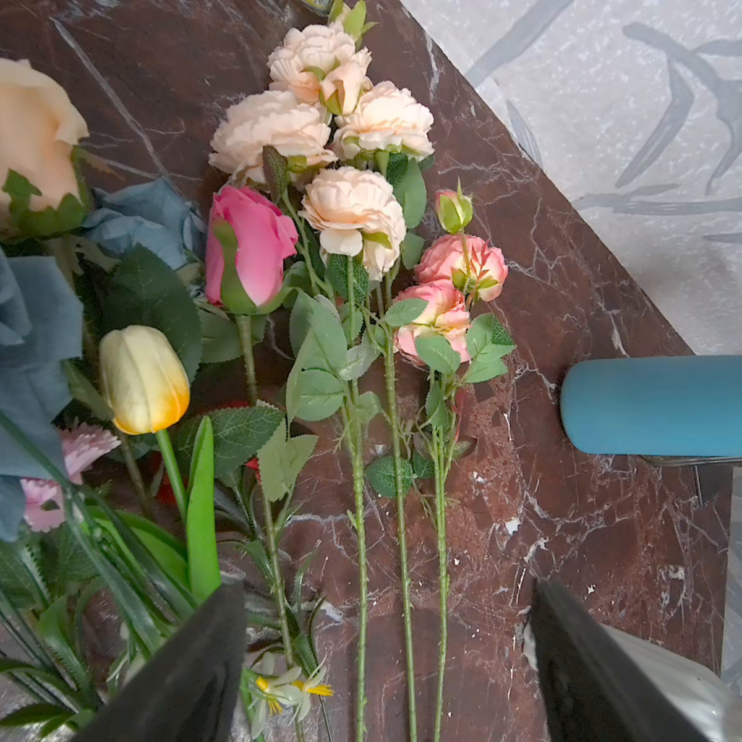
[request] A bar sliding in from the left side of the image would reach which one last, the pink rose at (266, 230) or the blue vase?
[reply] the blue vase
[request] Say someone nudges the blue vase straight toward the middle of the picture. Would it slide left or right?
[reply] left
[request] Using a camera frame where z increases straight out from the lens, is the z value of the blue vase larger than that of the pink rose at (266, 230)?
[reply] yes
